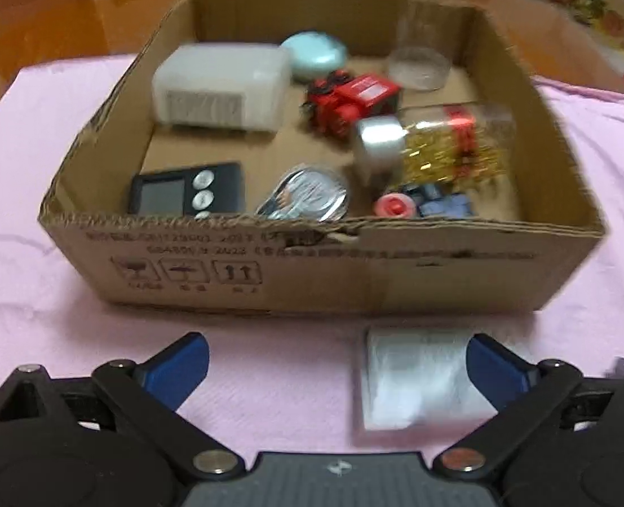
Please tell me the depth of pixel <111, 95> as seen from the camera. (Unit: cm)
20.5
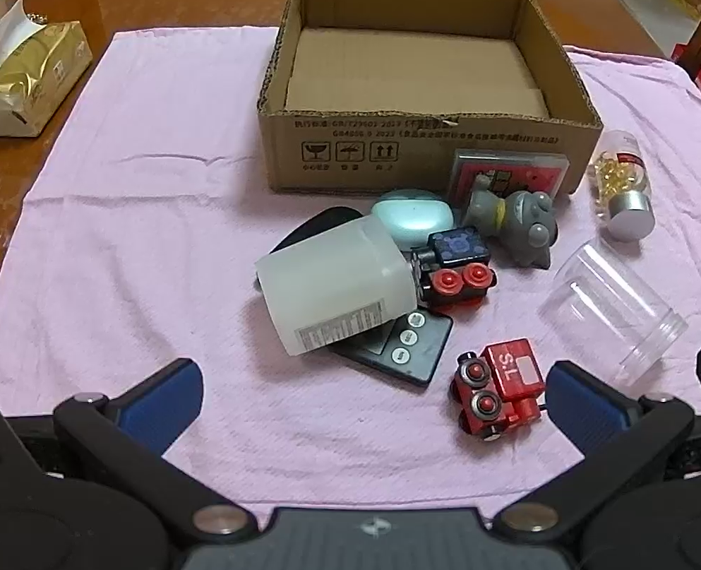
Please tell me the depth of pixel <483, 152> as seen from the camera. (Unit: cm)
35.5
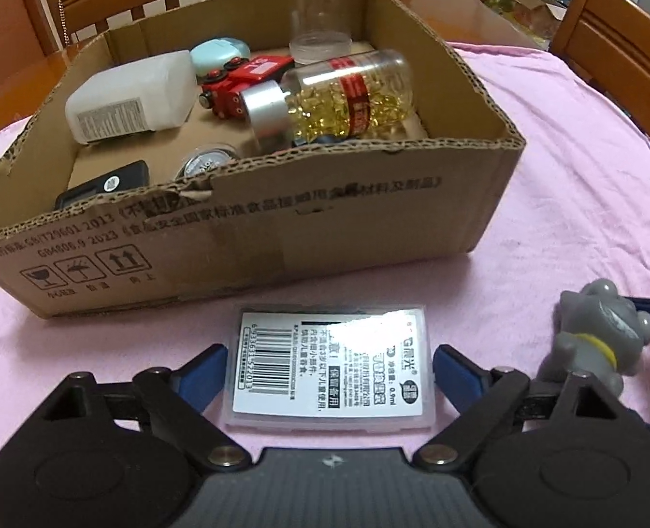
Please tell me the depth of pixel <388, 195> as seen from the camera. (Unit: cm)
12.4
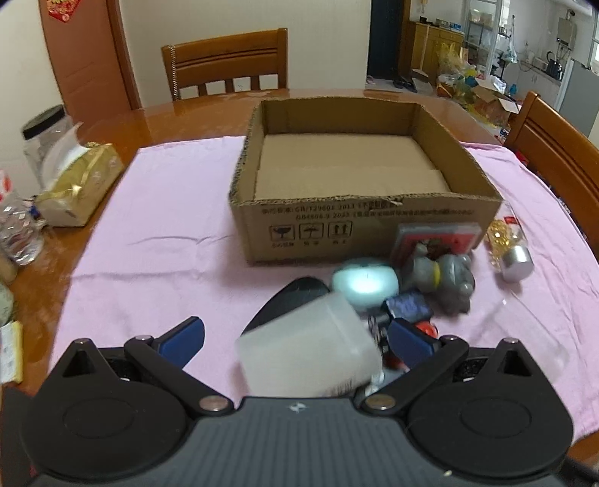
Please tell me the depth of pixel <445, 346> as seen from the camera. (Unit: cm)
8.5
